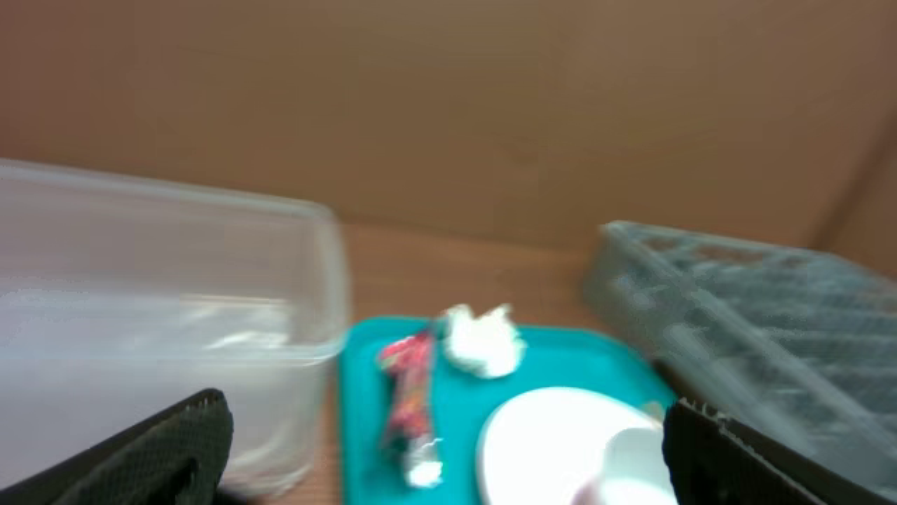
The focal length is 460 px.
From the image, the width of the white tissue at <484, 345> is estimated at 0.07 m.
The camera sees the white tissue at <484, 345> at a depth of 0.39 m.
